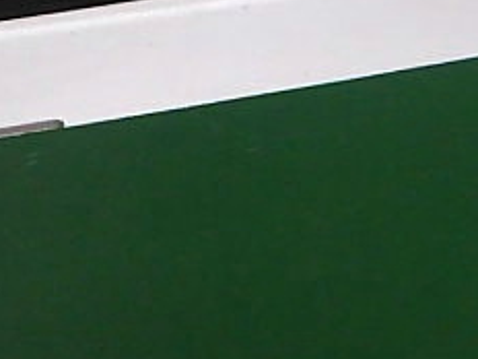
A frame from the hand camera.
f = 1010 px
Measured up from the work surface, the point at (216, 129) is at 6.7 cm.
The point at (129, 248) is 6.6 cm above the work surface.
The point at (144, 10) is 0.0 cm above the work surface.
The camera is 33.2 cm above the work surface.
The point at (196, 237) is 6.6 cm above the work surface.
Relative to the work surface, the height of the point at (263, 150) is 6.7 cm.
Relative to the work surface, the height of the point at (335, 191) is 6.7 cm.
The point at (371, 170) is 6.7 cm above the work surface.
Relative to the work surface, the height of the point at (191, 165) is 6.7 cm.
